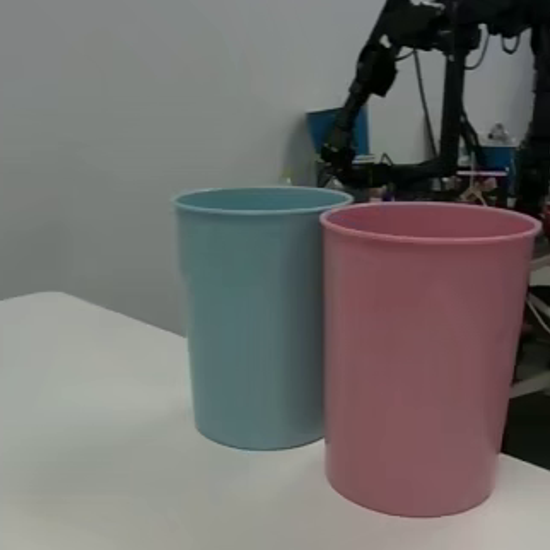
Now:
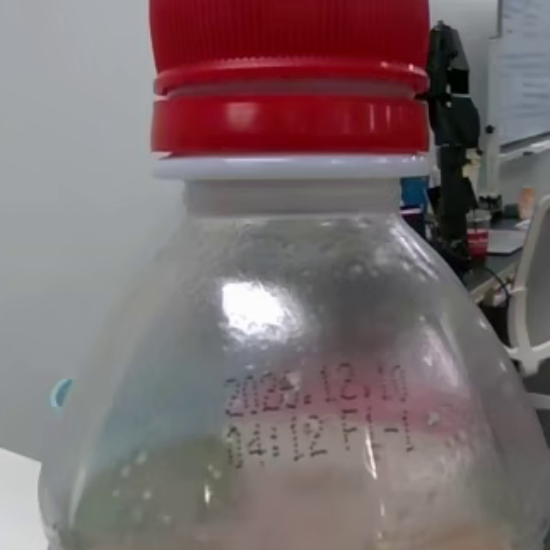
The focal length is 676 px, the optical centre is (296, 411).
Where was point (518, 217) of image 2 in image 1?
out of view
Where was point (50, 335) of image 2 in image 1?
[137, 242]
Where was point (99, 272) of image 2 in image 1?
[190, 191]
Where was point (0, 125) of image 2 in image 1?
[122, 34]
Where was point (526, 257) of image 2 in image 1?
out of view
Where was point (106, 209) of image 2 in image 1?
[205, 131]
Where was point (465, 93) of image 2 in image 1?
out of view
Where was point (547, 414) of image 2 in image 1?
out of view
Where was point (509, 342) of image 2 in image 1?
out of view
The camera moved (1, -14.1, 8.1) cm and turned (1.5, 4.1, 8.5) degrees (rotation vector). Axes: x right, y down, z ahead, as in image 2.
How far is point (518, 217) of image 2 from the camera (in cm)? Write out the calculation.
Match in image 1: out of view, so can't triangulate
Estimated depth ≈ 280.8 cm
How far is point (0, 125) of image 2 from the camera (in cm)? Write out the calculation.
Match in image 1: (122, 34)
Lens distortion: too large to triangulate
Estimated depth ≈ 153.2 cm
